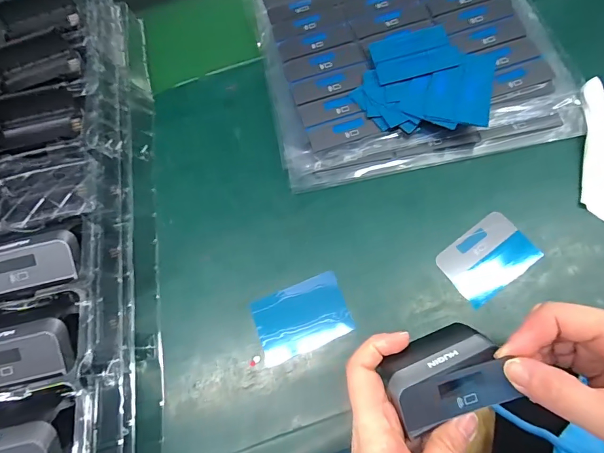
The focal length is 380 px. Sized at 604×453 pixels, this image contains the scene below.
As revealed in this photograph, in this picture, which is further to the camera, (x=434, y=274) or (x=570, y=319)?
(x=434, y=274)

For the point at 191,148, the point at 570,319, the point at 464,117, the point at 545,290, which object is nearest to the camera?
the point at 570,319

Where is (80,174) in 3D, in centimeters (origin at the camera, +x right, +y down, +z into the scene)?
(-17.6, -4.2, 32.5)

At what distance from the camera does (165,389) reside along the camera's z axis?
0.29 meters

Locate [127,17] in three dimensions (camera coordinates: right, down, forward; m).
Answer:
(-0.184, -0.223, 0.425)

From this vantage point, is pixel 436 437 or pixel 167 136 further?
pixel 167 136

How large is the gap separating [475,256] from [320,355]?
143 millimetres

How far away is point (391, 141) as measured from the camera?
321mm

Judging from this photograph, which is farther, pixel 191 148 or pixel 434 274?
pixel 191 148

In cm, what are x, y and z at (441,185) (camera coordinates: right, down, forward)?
(11.9, -3.5, 31.6)

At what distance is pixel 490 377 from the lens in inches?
8.06

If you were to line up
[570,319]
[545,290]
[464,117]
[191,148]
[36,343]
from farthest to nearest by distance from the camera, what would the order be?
[191,148], [464,117], [545,290], [36,343], [570,319]

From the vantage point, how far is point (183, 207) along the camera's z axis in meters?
0.34

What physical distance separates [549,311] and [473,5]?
307 mm

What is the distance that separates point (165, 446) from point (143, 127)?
27.4 cm

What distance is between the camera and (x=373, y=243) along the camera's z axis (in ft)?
1.02

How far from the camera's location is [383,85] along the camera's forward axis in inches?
12.87

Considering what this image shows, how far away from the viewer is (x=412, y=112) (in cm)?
31.4

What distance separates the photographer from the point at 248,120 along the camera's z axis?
1.211 feet

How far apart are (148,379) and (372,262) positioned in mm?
189

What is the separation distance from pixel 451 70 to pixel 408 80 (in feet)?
0.12

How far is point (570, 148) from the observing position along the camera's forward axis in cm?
30.7

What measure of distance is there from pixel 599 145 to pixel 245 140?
30.8 centimetres
